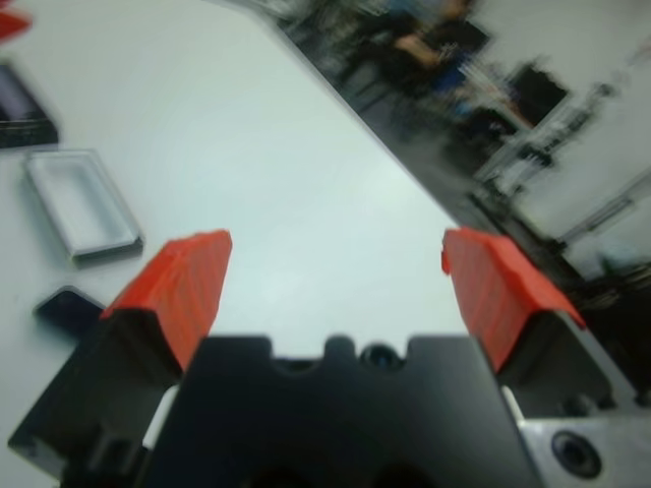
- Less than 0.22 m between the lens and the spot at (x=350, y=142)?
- No.
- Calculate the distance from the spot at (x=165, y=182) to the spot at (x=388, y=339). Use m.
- Close to 0.256 m.
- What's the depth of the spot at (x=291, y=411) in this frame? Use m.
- That's 0.048 m.
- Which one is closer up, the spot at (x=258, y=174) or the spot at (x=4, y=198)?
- Going with the spot at (x=4, y=198).
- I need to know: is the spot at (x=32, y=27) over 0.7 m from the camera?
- No.
